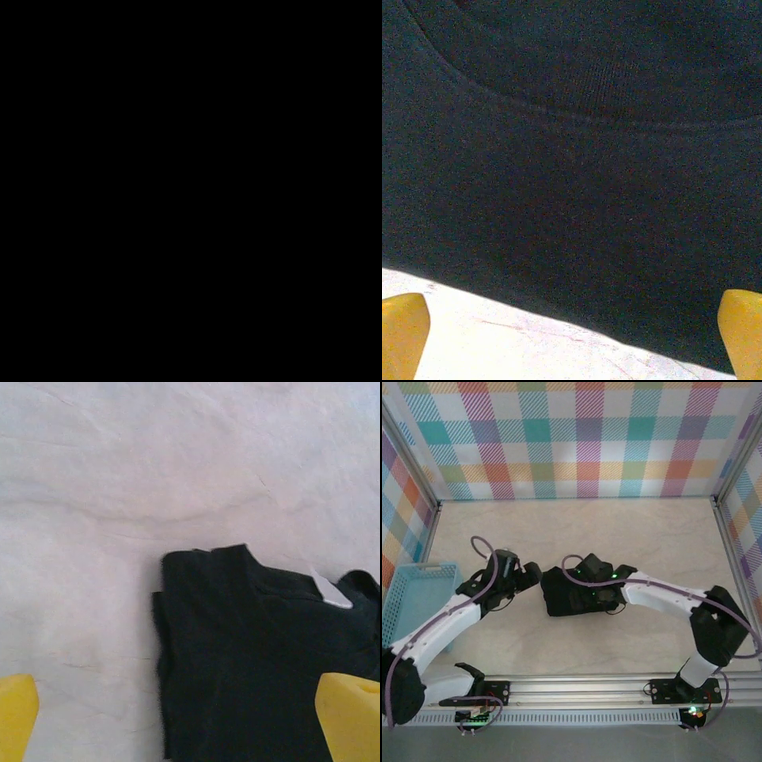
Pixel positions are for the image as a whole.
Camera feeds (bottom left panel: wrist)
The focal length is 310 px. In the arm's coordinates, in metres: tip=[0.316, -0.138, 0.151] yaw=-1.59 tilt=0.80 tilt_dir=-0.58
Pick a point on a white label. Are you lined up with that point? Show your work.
White label: at (331, 592)
Where the gripper would land, going straight down: (81, 661)
Gap right in the image ≈ 0.200 m
Gap up in the image ≈ 0.052 m
Image right, in the arm's axes = (cos(yaw), sin(yaw)) = (cos(-1.59), sin(-1.59)) = (-0.019, -1.000)
Image up, in the arm's axes = (-sin(yaw), cos(yaw)) = (1.000, -0.019)
Move = gap right · image right + gap up · image up = 0.200 · (-0.019, -1.000) + 0.052 · (1.000, -0.019) = (0.048, -0.201) m
Target = tip + move = (0.316, -0.138) + (0.048, -0.201) = (0.364, -0.339) m
Distance to move = √(0.048² + (-0.201)²) = 0.207 m
Lined up (within 0.02 m)? 0.207 ≥ 0.02, so no
